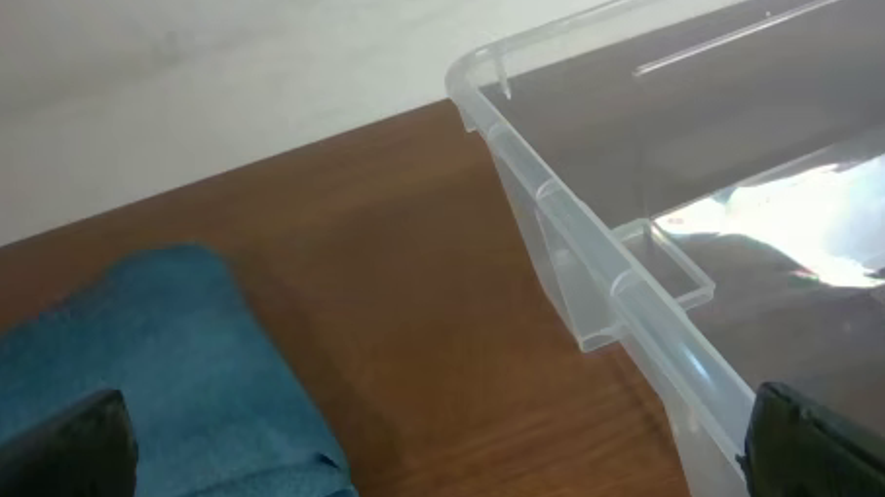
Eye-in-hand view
The blue cloth at [153, 334] never gets reached by a sideways scan starting at the image centre if the scan goes which way, left or right?
[1] right
[2] left
1

Pushing the container at [776, 133] leftward: does that bring it nearer the image centre?
[1] yes
[2] no
1

Suppose the image is cut down the middle and the two halves trade places. Would the part of the container at [776, 133] then sit in the left-hand half?
[1] yes
[2] no
1

